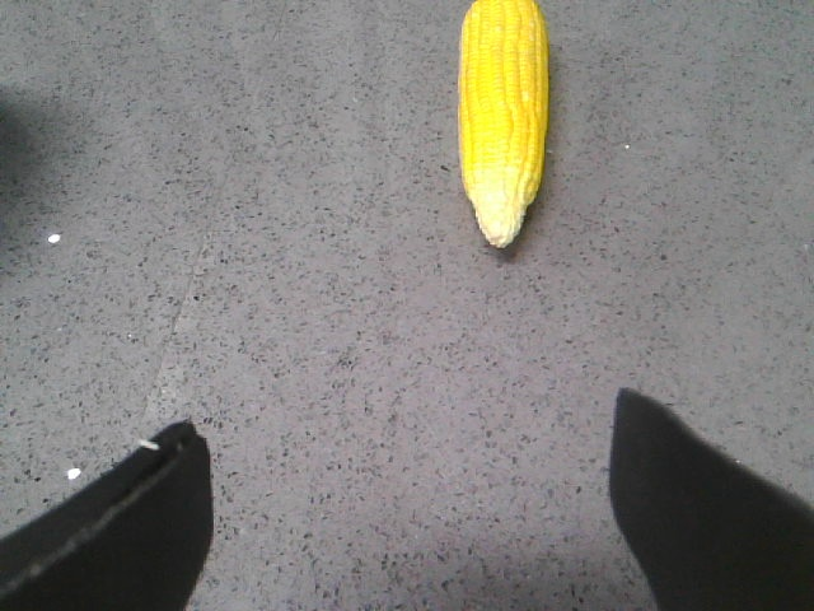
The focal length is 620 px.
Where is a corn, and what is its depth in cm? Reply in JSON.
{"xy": [504, 41], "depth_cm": 35.2}
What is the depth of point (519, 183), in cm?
30.6
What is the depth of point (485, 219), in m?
0.304
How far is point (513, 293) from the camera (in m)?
0.309
